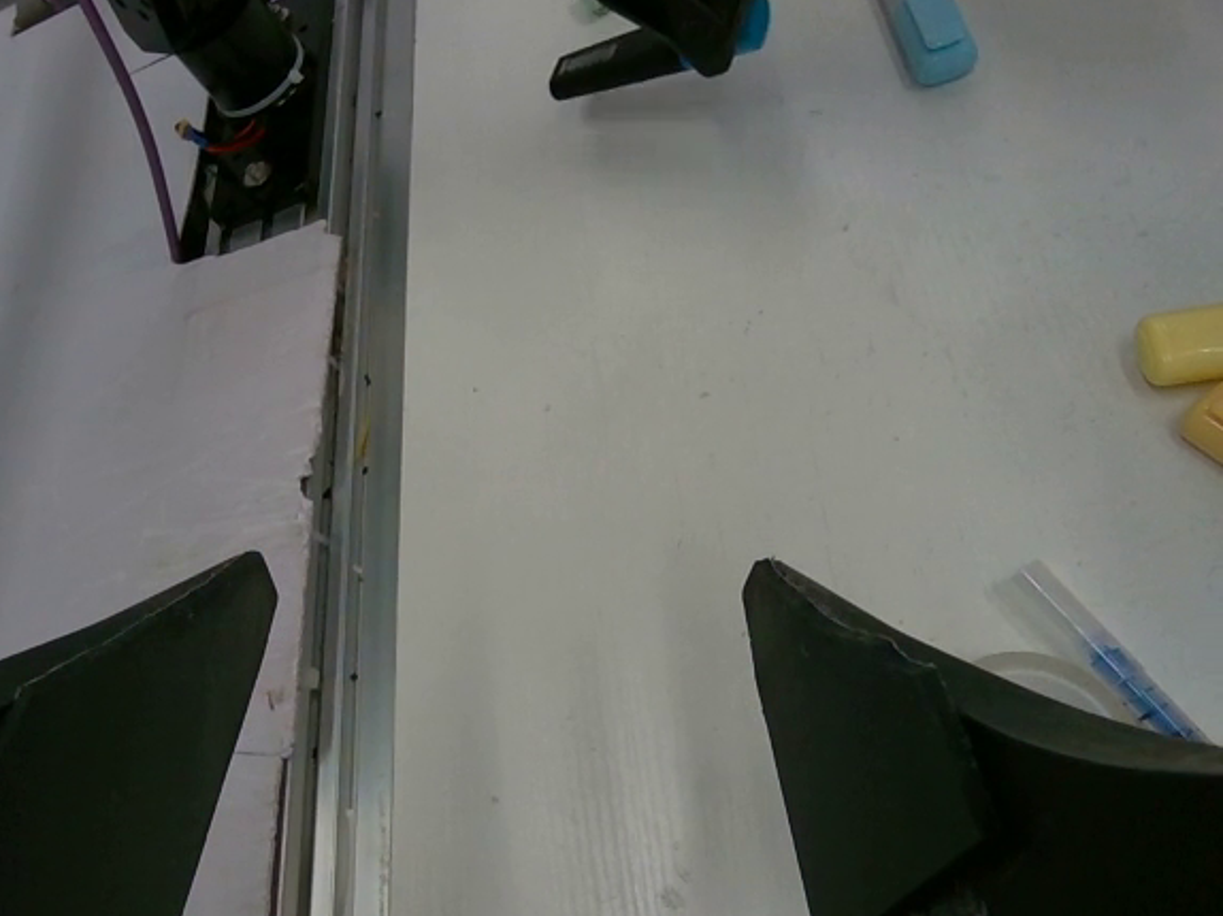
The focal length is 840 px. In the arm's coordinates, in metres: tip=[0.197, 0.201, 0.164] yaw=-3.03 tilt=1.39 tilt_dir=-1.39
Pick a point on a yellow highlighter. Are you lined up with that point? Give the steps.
Yellow highlighter: at (1177, 341)
Going straight down, the gripper lands at: (678, 739)
Error right in the image ~ 0.167 m
Error up in the image ~ 0.103 m
Image right, in the arm's axes = (cos(yaw), sin(yaw)) = (cos(-3.03), sin(-3.03)) = (-0.994, -0.111)
Image up, in the arm's axes = (-sin(yaw), cos(yaw)) = (0.111, -0.994)
Move = error right * image right + error up * image up = 0.167 * (-0.994, -0.111) + 0.103 * (0.111, -0.994) = (-0.155, -0.121) m
Target = tip + move = (0.197, 0.201) + (-0.155, -0.121) = (0.042, 0.080) m
Distance to move = sqrt((-0.155)**2 + (-0.121)**2) = 0.197 m
Lined up (within 0.02 m)? 0.197 >= 0.02, so no
